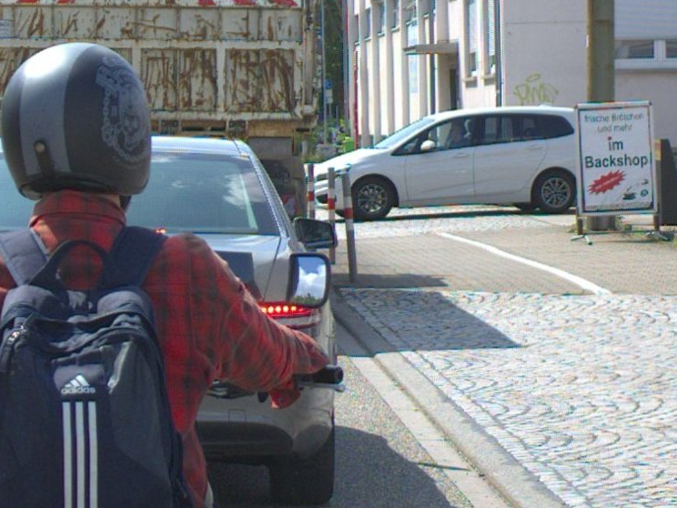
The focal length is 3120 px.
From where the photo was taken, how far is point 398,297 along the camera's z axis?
2555 centimetres

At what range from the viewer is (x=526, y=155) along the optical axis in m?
46.6

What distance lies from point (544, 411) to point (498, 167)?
30484mm

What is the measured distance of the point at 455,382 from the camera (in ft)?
58.8

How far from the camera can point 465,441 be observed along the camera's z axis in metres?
15.1

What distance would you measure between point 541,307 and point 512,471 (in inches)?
409

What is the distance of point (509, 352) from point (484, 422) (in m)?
4.23

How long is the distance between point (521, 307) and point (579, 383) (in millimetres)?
6682

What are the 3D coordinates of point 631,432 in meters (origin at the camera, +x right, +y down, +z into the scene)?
(1.39, 0.85, 14.92)

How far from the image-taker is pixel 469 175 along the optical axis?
46.4 metres

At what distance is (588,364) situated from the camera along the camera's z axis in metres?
19.0

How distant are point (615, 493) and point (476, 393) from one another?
4454 millimetres

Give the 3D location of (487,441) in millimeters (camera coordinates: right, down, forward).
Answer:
(707, 892, 14970)

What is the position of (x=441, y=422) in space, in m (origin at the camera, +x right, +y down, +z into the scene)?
(0.53, 0.86, 16.07)

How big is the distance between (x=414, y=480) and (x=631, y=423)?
2.04 m

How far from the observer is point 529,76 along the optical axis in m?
49.9

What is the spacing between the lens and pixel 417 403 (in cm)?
1710

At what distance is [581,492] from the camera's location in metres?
12.9
